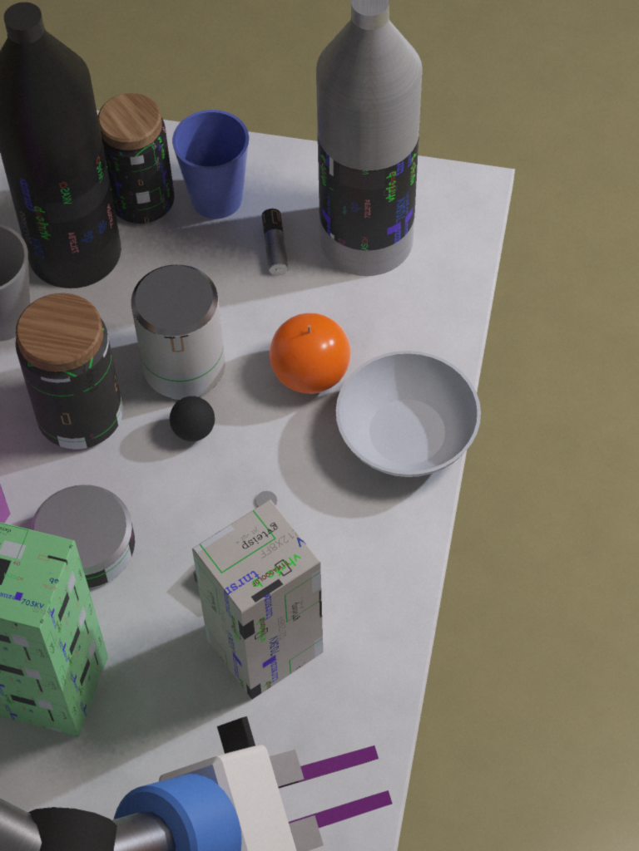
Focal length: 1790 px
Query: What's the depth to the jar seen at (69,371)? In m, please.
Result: approx. 1.46 m
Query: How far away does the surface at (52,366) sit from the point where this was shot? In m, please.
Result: approx. 1.45 m
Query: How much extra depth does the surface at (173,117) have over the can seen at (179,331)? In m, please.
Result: approx. 1.04 m
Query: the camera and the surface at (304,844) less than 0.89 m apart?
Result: no
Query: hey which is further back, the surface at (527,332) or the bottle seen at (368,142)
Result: the surface at (527,332)
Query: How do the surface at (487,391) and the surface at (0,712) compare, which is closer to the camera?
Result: the surface at (0,712)
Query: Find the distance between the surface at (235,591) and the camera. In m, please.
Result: approx. 1.31 m
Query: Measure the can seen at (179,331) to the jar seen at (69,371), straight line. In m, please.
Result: approx. 0.10 m
